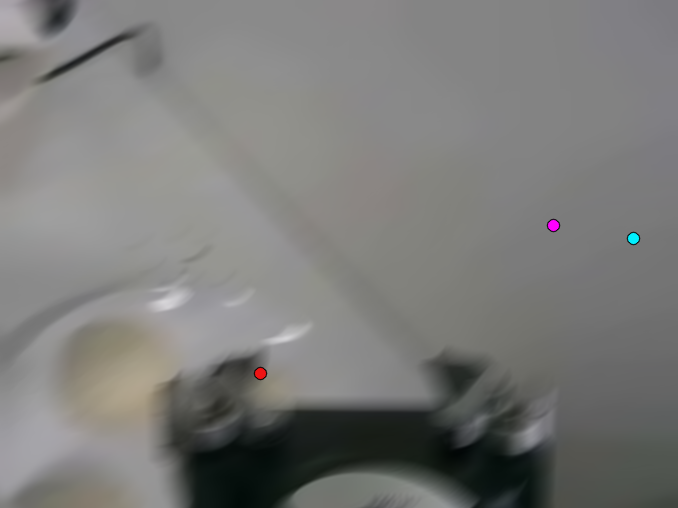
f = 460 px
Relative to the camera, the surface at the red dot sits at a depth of 424 millimetres.
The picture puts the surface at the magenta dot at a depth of 465 millimetres.
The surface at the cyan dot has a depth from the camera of 437 millimetres.
